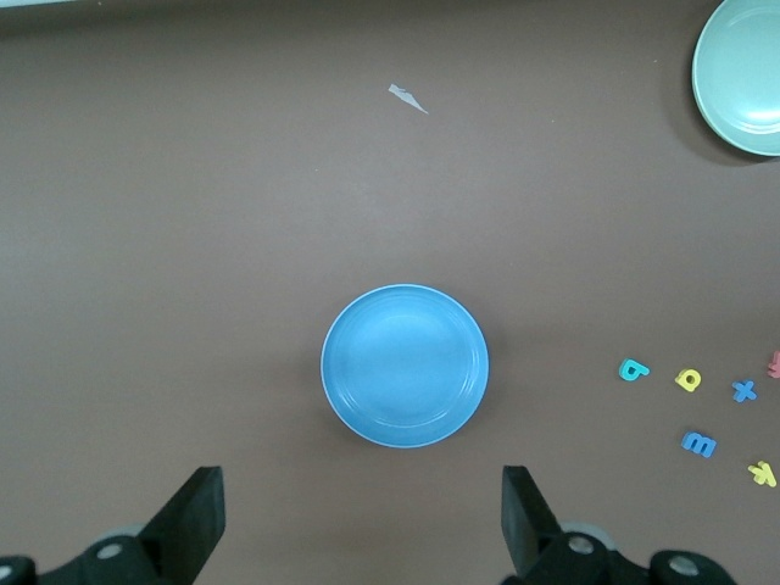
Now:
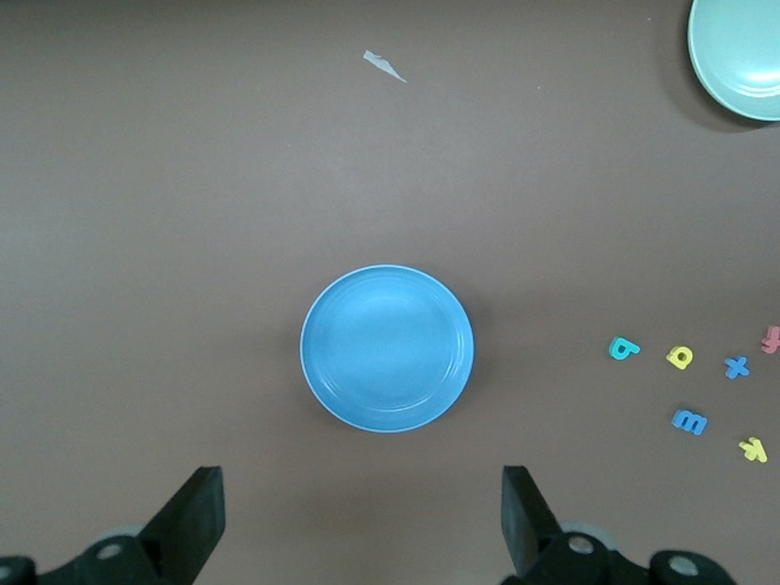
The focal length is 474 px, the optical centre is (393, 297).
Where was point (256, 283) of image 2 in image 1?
[280, 299]
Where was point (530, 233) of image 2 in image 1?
[544, 257]
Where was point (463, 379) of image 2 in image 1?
[478, 397]
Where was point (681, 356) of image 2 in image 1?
[690, 379]
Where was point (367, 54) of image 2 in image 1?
[392, 87]
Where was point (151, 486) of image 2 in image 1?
[169, 497]
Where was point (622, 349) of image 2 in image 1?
[632, 370]
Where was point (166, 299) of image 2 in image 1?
[193, 312]
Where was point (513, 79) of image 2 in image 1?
[529, 113]
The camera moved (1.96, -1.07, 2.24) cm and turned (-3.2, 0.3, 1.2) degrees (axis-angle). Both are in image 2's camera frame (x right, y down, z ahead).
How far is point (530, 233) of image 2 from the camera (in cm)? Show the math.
Match in image 1: (544, 257)
Lens distortion: small
Corrected for the turn = (544, 257) rotated by (3.2, -0.3, -1.2) degrees = (541, 227)
Shift in x = 541 − 530 = 11 px
Pixels from centre = 541 − 393 = 148 px
Depth = (focal length × move right − pixels from centre × move ahead) ÷ shift = (474 × 1.96 − 148 × 2.24) ÷ 11 = (929.04 − 331.52) ÷ 11 = 597.52 ÷ 11 = 54.3 cm
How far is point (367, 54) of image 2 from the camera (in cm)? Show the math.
Match in image 1: (392, 87)
Lens distortion: small
Corrected for the turn = (392, 87) rotated by (3.2, -0.3, -1.2) degrees = (385, 55)
Shift in x = 385 − 367 = 18 px
Pixels from centre = 385 − 393 = -8 px
Depth = (focal length × move right − pixels from centre × move ahead) ÷ shift = (474 × 1.96 − (-8) × 2.24) ÷ 18 = (929.04 − (-17.92)) ÷ 18 = 946.96 ÷ 18 = 52.6 cm
